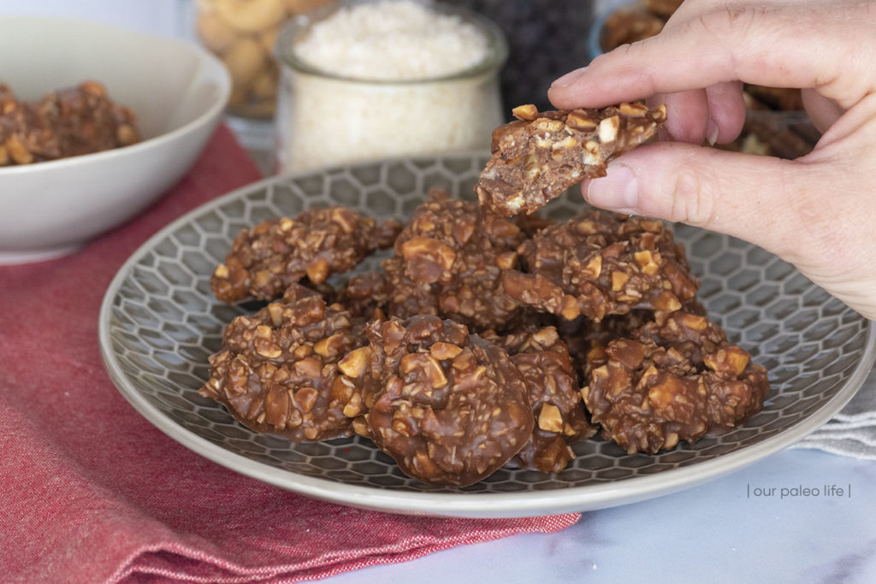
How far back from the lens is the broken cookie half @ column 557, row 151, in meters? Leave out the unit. 0.363
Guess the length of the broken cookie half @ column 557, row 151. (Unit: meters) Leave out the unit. 0.056
